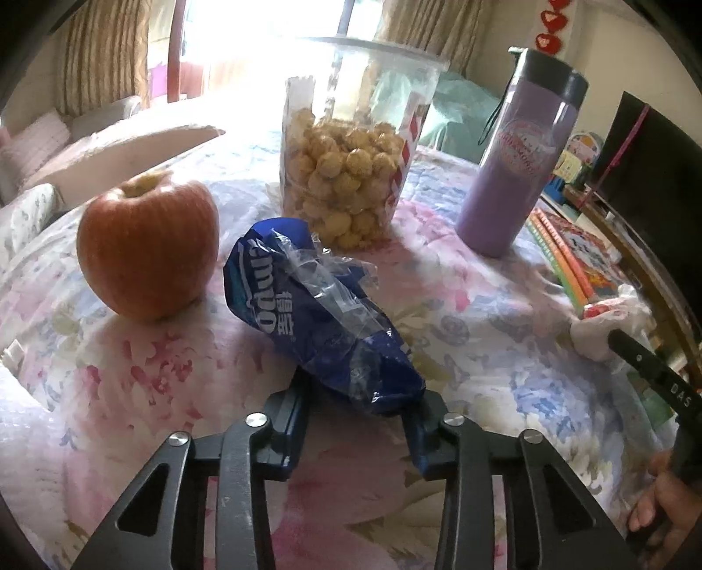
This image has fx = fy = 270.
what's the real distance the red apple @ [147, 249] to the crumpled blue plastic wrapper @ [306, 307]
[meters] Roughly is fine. 0.07 meters
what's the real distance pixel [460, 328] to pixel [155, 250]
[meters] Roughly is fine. 0.15 meters
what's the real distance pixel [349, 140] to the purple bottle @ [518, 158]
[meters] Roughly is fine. 0.11 meters
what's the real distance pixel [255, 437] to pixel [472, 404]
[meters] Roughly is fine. 0.09 meters
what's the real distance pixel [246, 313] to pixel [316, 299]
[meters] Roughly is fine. 0.03 meters
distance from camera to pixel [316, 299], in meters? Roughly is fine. 0.08 meters
